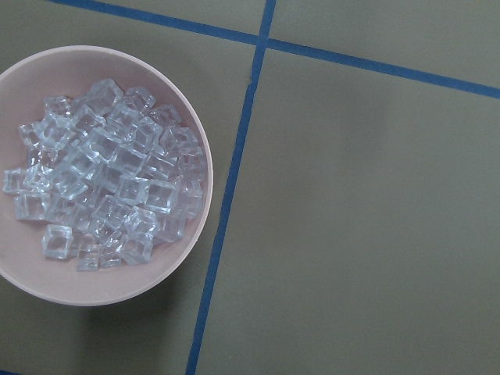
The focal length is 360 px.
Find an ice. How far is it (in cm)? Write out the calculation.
Pixel: (58, 237)
Edges: (54, 258), (59, 225)
Apparent span = sqrt((59 - 54)^2 + (258 - 225)^2) = 33 px
True span ≈ 3.0 cm
Distance = focal length * true span / apparent span = 360 * 3.0 / 33 = 32.7 cm
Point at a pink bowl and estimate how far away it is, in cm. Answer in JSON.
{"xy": [65, 70], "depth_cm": 30.1}
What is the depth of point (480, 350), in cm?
38.4
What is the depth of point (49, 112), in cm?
32.5
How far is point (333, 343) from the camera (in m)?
0.383
